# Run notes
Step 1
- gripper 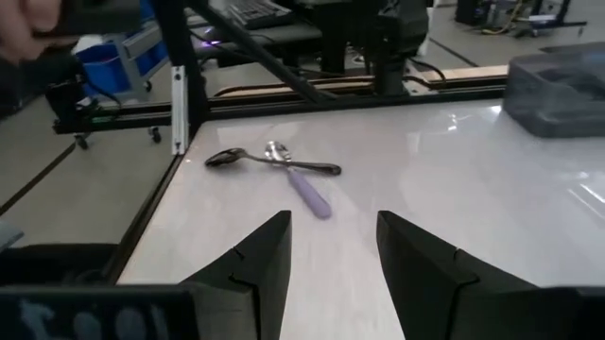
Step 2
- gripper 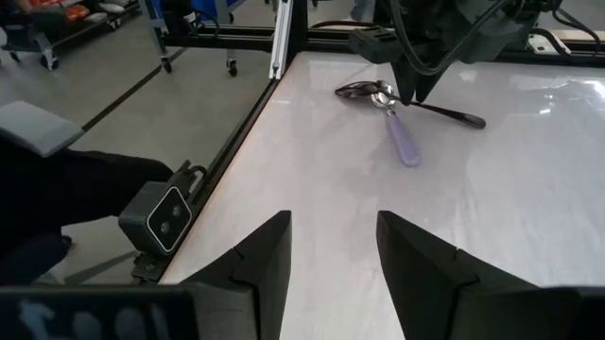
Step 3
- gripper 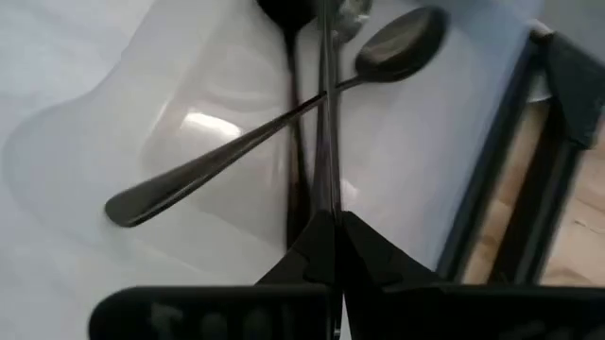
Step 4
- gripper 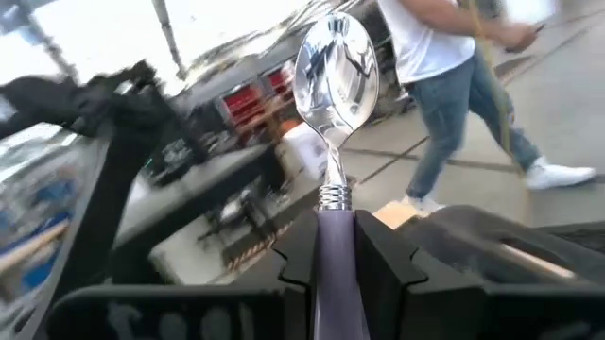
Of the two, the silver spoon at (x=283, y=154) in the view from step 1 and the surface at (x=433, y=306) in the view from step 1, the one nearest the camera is the surface at (x=433, y=306) in the view from step 1.
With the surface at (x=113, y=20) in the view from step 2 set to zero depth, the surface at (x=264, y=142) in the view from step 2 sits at -311.9 centimeters.
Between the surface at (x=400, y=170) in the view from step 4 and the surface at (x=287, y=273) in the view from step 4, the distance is 234.7 centimeters.
